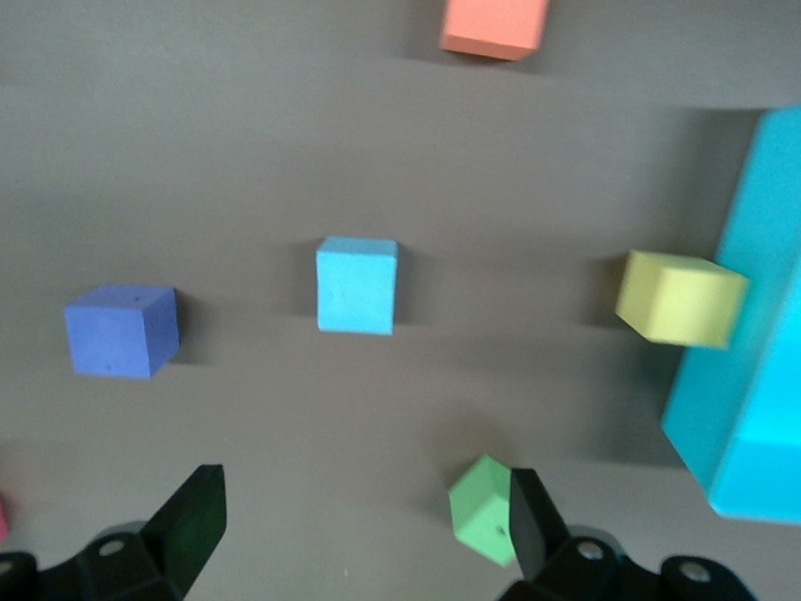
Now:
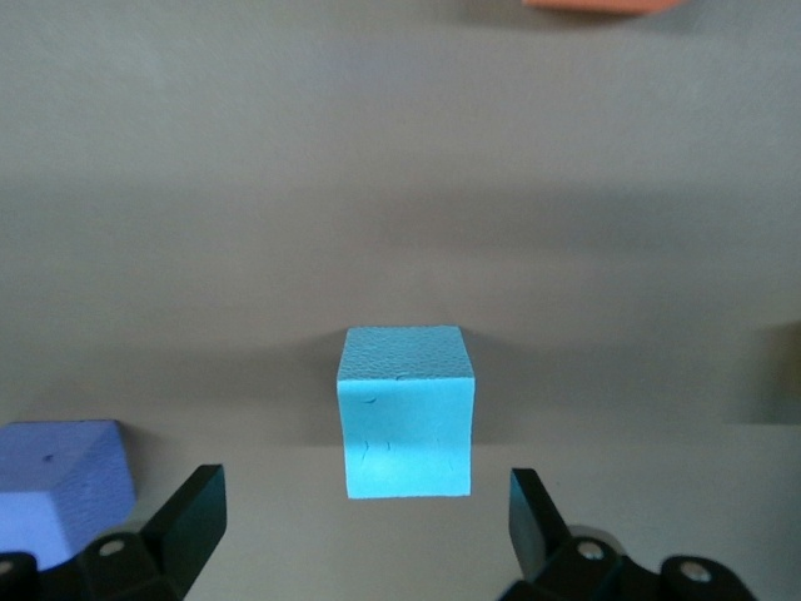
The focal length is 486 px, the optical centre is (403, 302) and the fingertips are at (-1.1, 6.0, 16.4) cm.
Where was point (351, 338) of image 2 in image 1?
[327, 239]
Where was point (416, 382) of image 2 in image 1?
[361, 257]
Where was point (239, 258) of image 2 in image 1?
[261, 186]
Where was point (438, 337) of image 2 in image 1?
[381, 243]
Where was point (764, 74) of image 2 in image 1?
[582, 101]
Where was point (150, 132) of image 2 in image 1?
[220, 104]
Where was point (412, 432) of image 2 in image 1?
[358, 289]
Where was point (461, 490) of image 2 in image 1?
[385, 329]
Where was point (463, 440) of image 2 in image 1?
[387, 296]
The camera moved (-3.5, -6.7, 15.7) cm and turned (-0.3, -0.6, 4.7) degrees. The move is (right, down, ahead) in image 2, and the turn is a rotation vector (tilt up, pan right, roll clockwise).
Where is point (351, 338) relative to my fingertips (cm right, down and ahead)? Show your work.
Match in image 1: (327, 239)
Lens distortion: small
With the camera's turn undone = (327, 239) rotated by (0.3, 0.6, -4.7) degrees = (327, 243)
Shift in y = 243 - 338 = -95 px
Pixels from centre = 243 - 302 = -59 px
Depth = (focal length * move down - pixels from centre * move ahead) / shift = (486 * (-6.7) - (-59) * 15.7) / (-95) = (-3256.2 - (-926.3)) / (-95) = -2329.9 / (-95) = 24.5 cm
Right of the camera = (x - centre x) * depth / focal length = (351 - 403) * 24.5 / 486 = -2.6 cm
Down from the camera = (y - centre y) * depth / focal length = (338 - 302) * 24.5 / 486 = 1.8 cm
From the fingertips = (right, down, depth) - fingertips = (-2.6, 1.8, 24.5) - (-1.1, 6.0, 16.4) = (-1.5, -4.2, 8.1) cm
If I closed now, would that point be between the fingertips? no
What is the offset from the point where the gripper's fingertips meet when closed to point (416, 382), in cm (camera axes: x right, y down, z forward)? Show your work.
Match in image 1: (361, 257)
Lens distortion: small
With the camera's turn undone = (361, 257) rotated by (0.3, 0.6, -4.7) degrees = (362, 258)
Shift in y = 258 - 382 = -124 px
Pixels from centre = 258 - 302 = -44 px
Depth = (focal length * move down - pixels from centre * move ahead) / shift = (486 * (-6.7) - (-44) * 15.7) / (-124) = (-3256.2 - (-690.8)) / (-124) = -2565.4 / (-124) = 20.7 cm
Right of the camera = (x - centre x) * depth / focal length = (416 - 403) * 20.7 / 486 = 0.6 cm
Down from the camera = (y - centre y) * depth / focal length = (382 - 302) * 20.7 / 486 = 3.4 cm
From the fingertips = (right, down, depth) - fingertips = (0.6, 3.4, 20.7) - (-1.1, 6.0, 16.4) = (1.7, -2.6, 4.3) cm
If I closed now, would that point be between the fingertips? no
